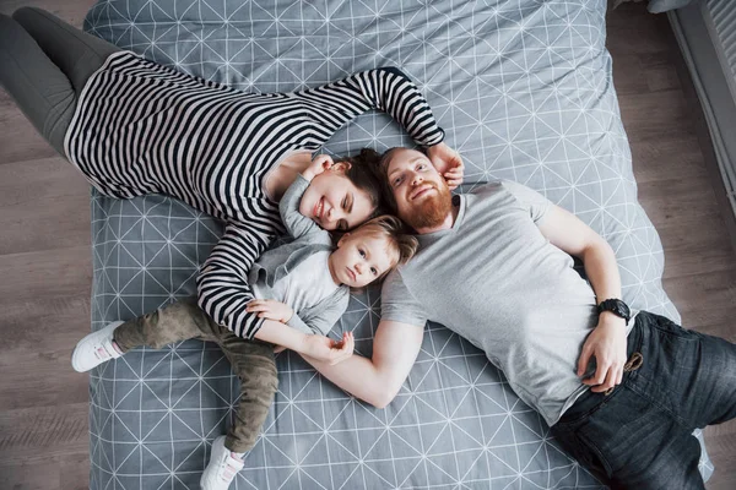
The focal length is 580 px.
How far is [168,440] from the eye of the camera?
1.34 m

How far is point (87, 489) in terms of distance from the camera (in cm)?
169

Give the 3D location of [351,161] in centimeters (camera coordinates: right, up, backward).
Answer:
(-4, 21, -146)

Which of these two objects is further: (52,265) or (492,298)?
(52,265)

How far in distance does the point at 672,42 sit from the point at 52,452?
2.53 m

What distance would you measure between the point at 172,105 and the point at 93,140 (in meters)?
0.24

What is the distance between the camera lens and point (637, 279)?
1.47 m

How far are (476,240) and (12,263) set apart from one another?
1.48 meters

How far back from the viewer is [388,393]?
132 cm

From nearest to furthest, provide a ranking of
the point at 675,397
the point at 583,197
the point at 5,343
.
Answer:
1. the point at 675,397
2. the point at 583,197
3. the point at 5,343

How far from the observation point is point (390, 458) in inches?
51.9

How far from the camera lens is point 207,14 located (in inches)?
65.1

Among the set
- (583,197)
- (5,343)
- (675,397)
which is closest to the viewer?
(675,397)

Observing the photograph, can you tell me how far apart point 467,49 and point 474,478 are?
3.66 feet

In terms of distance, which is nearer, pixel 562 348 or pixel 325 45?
pixel 562 348

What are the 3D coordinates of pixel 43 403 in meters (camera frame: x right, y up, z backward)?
(-0.97, -0.48, -1.75)

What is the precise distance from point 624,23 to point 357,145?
132cm

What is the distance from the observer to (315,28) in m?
1.66

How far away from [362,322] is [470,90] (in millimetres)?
698

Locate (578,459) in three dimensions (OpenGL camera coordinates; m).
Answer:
(0.48, -0.49, -1.33)

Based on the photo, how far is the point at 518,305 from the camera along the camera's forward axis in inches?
51.6

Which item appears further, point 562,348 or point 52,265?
point 52,265

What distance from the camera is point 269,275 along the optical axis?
1.38 meters
